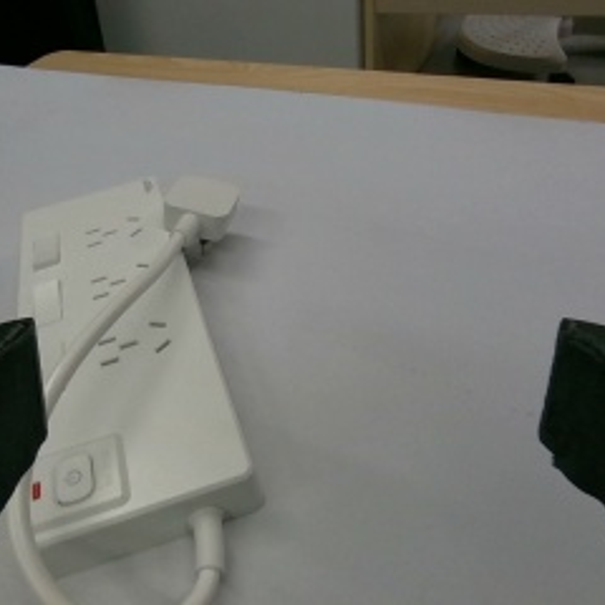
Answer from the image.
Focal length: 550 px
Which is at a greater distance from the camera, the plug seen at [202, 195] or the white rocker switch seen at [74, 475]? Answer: The plug
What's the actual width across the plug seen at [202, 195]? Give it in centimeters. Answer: 3.3 centimeters
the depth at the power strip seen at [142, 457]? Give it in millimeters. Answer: 194 millimeters
